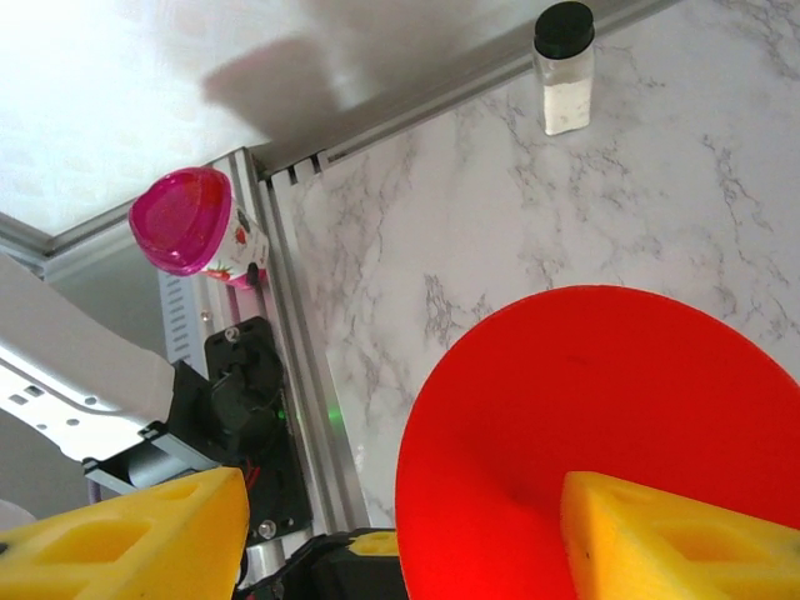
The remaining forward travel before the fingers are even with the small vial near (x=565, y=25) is 34.8 centimetres.
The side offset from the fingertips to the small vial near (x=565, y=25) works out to 11.9 centimetres right.
